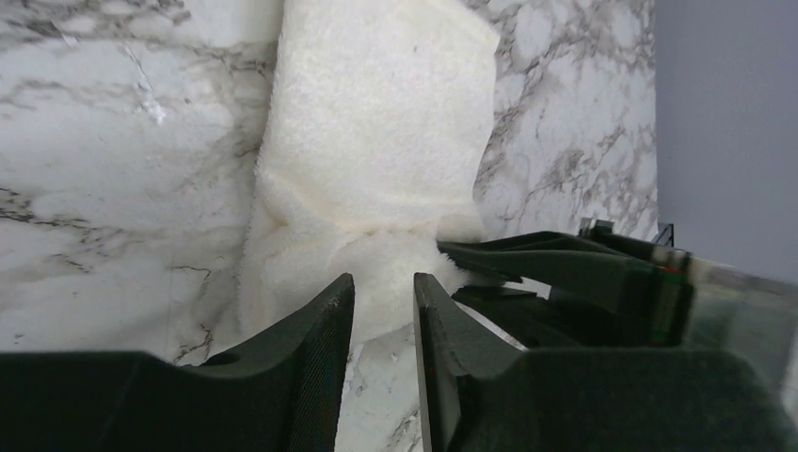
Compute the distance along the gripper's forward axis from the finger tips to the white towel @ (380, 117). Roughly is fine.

roughly 11 centimetres

